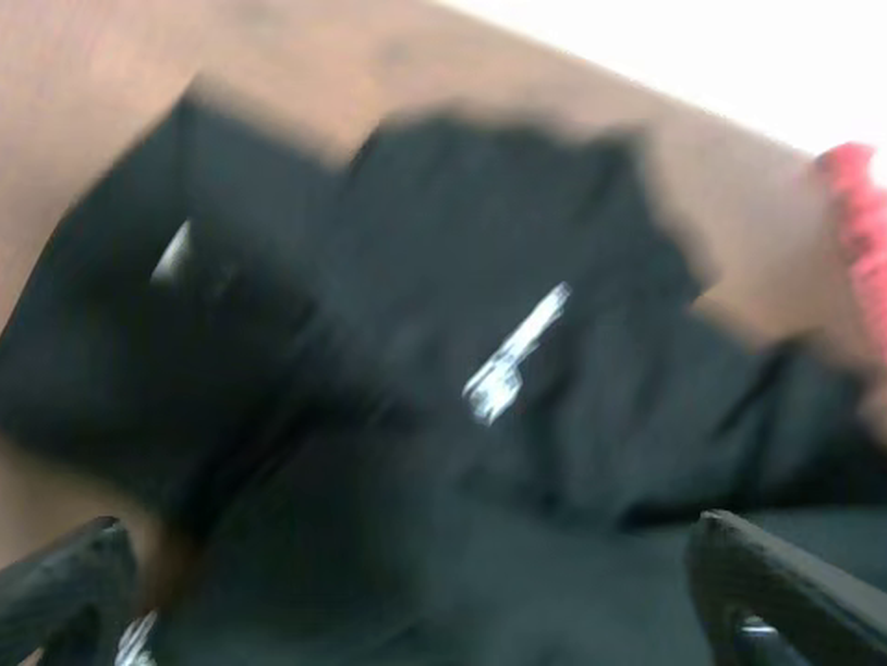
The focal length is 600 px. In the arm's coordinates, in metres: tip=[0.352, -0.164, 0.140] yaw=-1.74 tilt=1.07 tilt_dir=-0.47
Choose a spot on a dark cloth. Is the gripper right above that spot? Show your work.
Dark cloth: at (435, 537)
Going straight down, the gripper lands at: (213, 617)
Error right in the image ≈ 0.081 m
Error up in the image ≈ 0.034 m
Image right, in the arm's axes = (cos(yaw), sin(yaw)) = (cos(-1.74), sin(-1.74)) = (-0.168, -0.986)
Image up, in the arm's axes = (-sin(yaw), cos(yaw)) = (0.986, -0.168)
Move = error right × image right + error up × image up = 0.081 × (-0.168, -0.986) + 0.034 × (0.986, -0.168) = (0.020, -0.086) m
New position = tip + move = (0.352, -0.164) + (0.020, -0.086) = (0.372, -0.250) m
Length of the move = √(0.020² + (-0.086)²) = 0.088 m
Lined up (within 0.02 m)? 0.088 ≥ 0.02, so no
